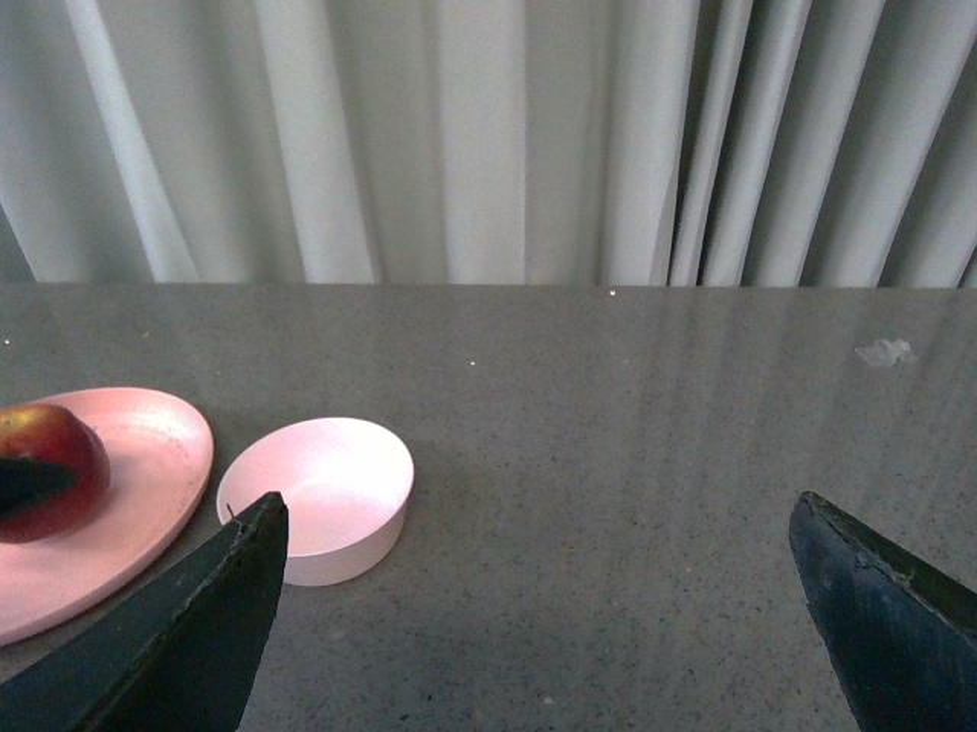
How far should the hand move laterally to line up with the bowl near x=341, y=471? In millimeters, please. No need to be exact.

Left by 116 millimeters.

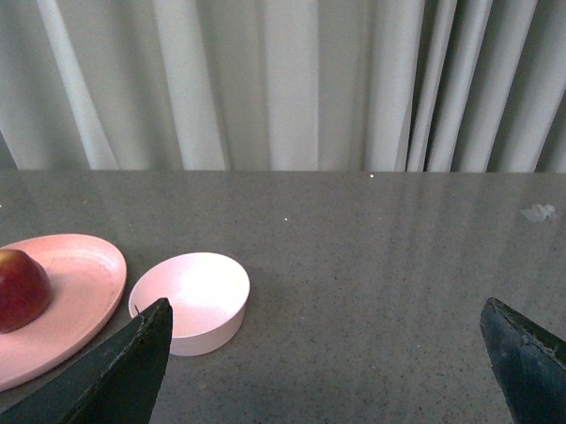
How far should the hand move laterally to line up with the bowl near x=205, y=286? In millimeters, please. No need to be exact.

Left by 115 millimeters.

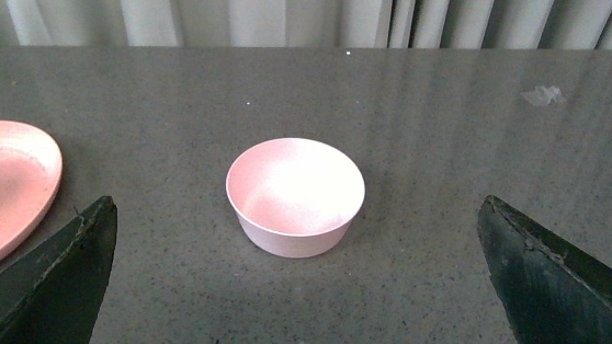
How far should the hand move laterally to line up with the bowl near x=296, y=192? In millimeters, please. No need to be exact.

Right by 26 millimeters.

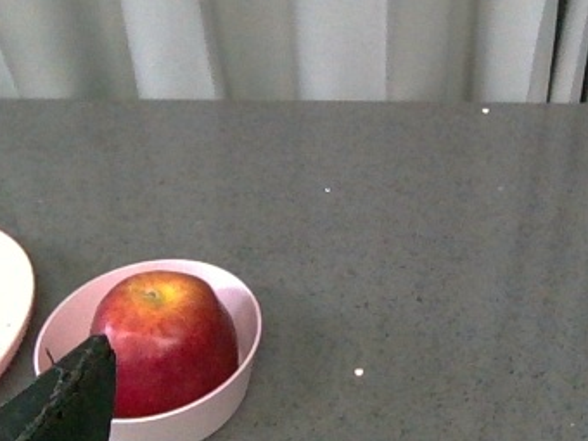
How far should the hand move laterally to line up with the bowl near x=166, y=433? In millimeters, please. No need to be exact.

Left by 97 millimeters.

